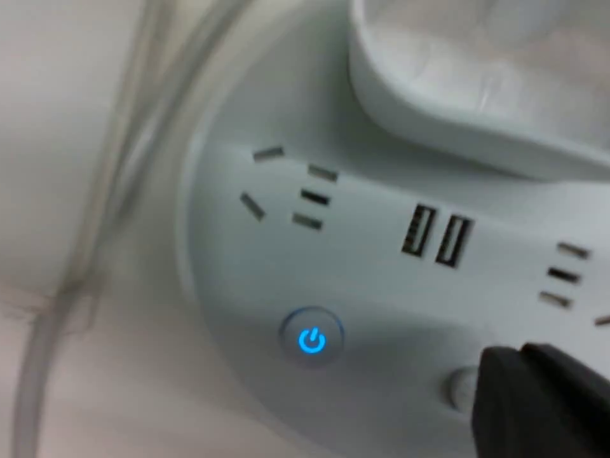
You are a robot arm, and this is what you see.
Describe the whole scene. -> A pale, rounded power strip with several socket slots and two USB ports lies on a light surface, with a glowing blue power symbol on one of its buttons. A white object sits over its upper part, and a blurry grey cable runs along the left side. A dark shape, probably part of the gripper, shows in the lower right corner.
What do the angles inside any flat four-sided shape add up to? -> They add up to 360 degrees.
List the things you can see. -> Power strip, USB ports, lit power button, white object, grey cable, dark gripper part
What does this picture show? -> It shows a close-up of a pale power strip with socket slots, two USB ports and a power button glowing blue.
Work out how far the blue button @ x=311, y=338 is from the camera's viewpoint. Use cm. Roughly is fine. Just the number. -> 15
